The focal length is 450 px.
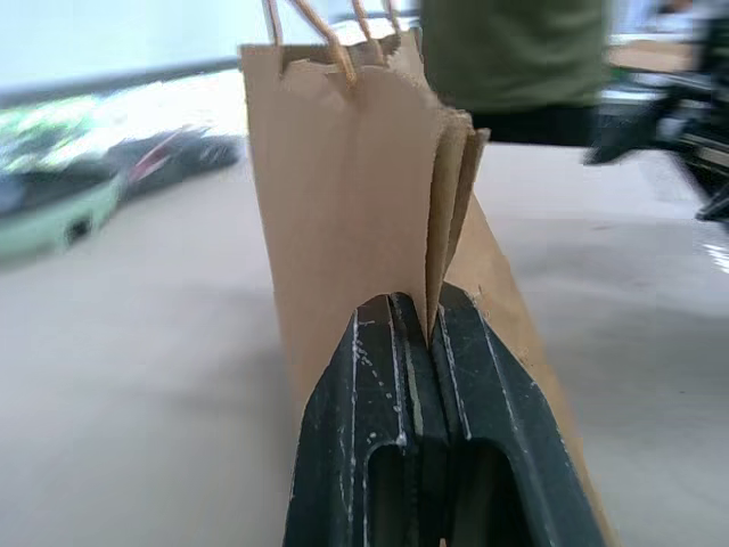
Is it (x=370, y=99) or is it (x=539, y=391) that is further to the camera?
(x=370, y=99)

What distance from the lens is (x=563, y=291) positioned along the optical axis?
31.2cm

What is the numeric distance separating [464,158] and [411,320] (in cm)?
2.7

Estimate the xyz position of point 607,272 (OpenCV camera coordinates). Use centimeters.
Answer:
(18.3, 0.0, 33.3)

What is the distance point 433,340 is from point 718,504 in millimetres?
192

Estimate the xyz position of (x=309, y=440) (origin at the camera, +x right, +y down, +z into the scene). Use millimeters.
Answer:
(-7, 23, 60)

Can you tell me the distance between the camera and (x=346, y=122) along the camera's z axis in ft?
0.37

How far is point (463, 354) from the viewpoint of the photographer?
0.07m

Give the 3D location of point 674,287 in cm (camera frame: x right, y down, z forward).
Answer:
(22.1, 1.1, 31.5)

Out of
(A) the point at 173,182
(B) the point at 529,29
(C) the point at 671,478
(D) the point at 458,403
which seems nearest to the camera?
(D) the point at 458,403

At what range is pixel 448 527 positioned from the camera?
0.202ft

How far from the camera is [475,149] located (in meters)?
0.07

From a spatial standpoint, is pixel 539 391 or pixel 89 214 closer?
pixel 539 391

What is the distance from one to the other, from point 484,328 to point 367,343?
0.02 meters

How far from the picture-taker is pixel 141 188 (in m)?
0.53

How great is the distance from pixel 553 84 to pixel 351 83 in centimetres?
92.7

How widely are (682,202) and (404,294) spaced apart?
0.49m

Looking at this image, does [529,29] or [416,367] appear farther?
[529,29]

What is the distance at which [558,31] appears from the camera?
862 mm

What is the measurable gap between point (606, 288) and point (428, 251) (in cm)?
28.8

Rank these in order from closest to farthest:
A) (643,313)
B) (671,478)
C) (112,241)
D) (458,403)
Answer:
(458,403) → (671,478) → (643,313) → (112,241)

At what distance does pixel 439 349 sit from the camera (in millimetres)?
67

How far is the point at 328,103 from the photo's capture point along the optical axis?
0.12 metres
